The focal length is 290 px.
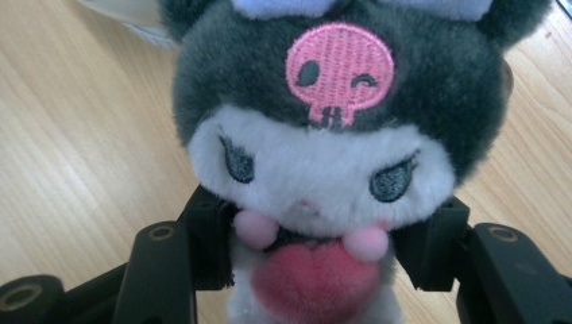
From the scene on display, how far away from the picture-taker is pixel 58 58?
0.226 m

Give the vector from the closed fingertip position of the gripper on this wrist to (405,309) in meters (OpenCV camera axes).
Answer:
(0.082, 0.106, 0.108)

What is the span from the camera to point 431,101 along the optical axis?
0.060 metres

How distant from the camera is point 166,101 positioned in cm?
22.5

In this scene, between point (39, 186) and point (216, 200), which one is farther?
point (39, 186)

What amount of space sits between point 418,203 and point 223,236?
49 millimetres

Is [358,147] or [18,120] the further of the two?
[18,120]

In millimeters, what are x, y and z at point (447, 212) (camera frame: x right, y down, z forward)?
(40, 13, 72)

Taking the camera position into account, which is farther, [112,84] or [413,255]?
[112,84]

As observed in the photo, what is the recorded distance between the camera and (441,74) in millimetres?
58

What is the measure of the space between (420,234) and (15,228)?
284mm

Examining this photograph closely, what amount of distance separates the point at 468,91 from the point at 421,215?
30mm

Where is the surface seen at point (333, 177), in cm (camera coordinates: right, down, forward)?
(1.1, 0.4, 6.5)

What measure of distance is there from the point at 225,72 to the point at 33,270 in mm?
261

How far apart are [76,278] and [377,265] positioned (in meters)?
0.243

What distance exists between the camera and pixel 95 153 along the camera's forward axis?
0.736 feet

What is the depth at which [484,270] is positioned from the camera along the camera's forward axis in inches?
2.37

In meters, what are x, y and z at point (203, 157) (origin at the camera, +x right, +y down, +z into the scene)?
(-0.020, -0.001, 0.071)

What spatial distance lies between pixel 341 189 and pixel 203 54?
4.3cm

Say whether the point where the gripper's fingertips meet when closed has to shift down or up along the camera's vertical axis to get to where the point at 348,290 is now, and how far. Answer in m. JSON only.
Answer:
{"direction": "down", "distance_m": 0.024}

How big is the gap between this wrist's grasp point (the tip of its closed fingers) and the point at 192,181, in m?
0.137

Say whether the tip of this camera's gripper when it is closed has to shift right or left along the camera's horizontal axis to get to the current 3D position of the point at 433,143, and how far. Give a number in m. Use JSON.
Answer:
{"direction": "right", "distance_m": 0.024}

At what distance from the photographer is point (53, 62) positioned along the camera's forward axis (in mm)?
226

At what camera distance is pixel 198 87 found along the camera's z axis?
0.214 ft

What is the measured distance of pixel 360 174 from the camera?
2.57 inches
